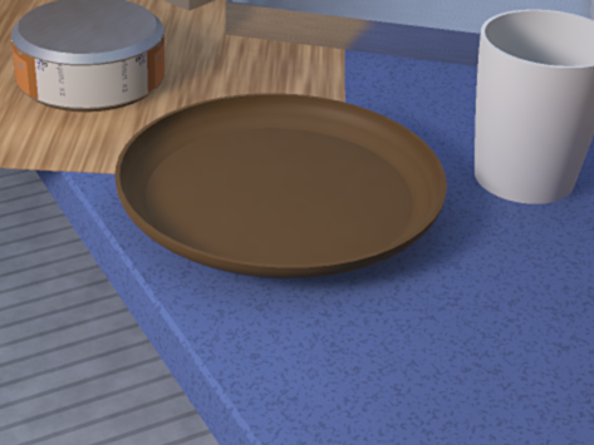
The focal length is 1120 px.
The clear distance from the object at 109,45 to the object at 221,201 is 42 millimetres.
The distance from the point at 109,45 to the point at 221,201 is 125 millimetres.
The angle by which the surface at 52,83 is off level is 90°.
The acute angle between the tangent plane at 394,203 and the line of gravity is 90°.
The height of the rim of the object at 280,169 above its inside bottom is 13 millimetres.
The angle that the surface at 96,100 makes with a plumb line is 1°.
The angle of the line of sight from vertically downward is 56°.
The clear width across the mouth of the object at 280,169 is 152 millimetres.
